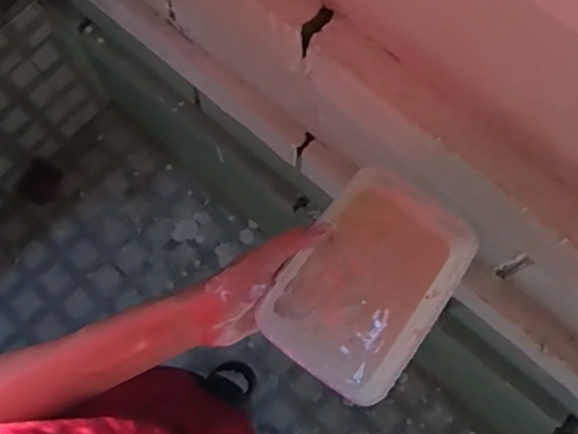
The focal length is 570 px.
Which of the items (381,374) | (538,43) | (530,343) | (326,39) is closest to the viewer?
(381,374)

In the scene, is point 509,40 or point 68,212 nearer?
point 509,40

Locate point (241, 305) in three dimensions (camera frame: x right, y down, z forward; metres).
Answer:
(-0.035, 0.065, 0.419)

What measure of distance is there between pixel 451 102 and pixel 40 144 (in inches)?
50.54

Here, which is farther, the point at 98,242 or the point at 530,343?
the point at 98,242

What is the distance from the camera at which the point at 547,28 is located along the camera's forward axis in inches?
18.67

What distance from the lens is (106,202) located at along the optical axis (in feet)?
5.219

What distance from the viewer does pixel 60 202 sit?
5.110ft

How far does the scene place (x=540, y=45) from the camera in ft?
1.583

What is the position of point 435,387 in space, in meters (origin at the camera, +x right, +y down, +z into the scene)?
(0.386, 0.448, 1.503)

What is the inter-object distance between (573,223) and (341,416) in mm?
1092

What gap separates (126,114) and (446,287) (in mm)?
1338

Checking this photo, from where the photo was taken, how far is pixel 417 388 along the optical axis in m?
1.518

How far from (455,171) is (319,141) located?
275 millimetres

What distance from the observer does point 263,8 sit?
0.588 meters

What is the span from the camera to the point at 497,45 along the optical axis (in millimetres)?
506

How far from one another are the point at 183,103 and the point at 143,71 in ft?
0.415

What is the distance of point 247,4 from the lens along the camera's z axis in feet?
1.954

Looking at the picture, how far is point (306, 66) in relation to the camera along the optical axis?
622mm

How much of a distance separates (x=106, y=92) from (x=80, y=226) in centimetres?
37.8

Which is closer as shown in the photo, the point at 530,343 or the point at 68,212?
the point at 530,343

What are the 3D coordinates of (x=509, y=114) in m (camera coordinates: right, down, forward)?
(0.197, -0.091, 0.509)

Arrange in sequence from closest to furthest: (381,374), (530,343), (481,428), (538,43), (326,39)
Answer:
(381,374)
(538,43)
(326,39)
(530,343)
(481,428)
